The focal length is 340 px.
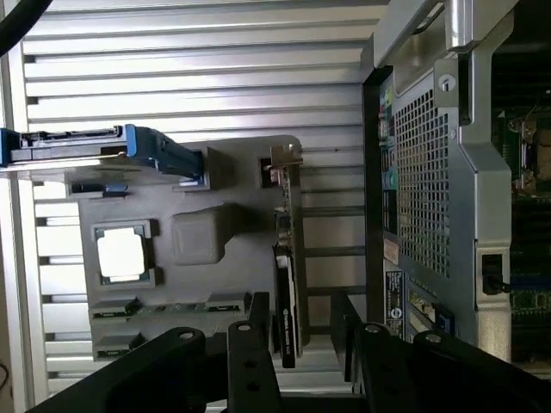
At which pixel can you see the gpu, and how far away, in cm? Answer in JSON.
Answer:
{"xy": [290, 259], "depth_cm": 25.3}

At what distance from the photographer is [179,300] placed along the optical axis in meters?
0.333

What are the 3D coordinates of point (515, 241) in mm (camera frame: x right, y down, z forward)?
(220, 28, 307)

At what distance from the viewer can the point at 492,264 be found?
161 mm

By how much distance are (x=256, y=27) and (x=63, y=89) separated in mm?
201

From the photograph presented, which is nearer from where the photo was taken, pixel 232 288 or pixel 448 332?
pixel 448 332

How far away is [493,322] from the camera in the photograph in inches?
6.35

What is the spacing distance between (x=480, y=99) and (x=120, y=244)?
30.3 centimetres

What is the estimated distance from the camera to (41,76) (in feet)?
1.092

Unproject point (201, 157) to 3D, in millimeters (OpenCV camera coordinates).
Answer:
(-63, -45, 288)

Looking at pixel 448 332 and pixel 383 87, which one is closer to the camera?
pixel 448 332

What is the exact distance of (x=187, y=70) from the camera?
329mm

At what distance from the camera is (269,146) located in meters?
0.324

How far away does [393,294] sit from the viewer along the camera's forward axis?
12.45 inches

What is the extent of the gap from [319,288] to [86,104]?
29.5 cm

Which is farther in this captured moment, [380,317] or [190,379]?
[380,317]

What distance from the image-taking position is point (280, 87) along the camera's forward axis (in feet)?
1.074

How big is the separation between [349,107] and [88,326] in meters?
0.341
